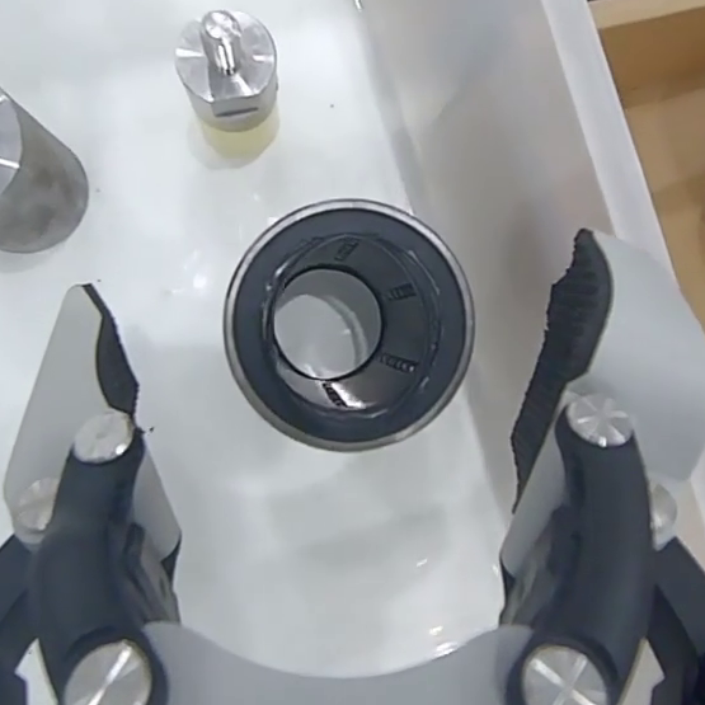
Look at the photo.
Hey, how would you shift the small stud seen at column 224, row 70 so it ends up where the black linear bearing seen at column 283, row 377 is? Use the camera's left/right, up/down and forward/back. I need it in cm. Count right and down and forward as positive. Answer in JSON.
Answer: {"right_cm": 1.8, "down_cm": 7.1, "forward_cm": -2.6}
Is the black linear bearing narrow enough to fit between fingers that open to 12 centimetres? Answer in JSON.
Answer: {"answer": true}
